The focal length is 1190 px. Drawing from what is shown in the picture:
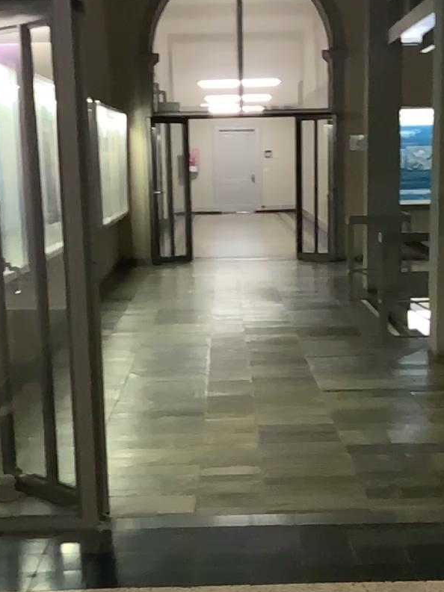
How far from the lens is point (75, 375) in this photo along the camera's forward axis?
489cm

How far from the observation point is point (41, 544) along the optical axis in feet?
14.8

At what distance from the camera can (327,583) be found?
419 centimetres

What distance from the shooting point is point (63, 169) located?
487cm

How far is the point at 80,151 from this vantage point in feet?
16.0

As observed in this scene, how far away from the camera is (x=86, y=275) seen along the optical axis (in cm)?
491
